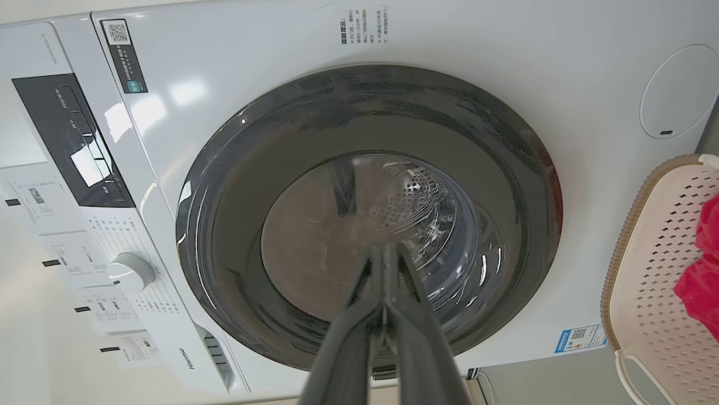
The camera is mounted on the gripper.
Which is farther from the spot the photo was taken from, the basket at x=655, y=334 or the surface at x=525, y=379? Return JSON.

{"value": "surface at x=525, y=379"}

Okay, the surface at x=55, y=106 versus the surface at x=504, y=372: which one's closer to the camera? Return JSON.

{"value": "surface at x=55, y=106"}

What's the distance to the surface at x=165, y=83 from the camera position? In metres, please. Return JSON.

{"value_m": 0.349}

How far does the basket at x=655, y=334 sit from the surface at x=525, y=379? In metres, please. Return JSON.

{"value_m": 0.759}

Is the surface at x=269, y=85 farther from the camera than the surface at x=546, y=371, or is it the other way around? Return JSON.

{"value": "surface at x=546, y=371"}

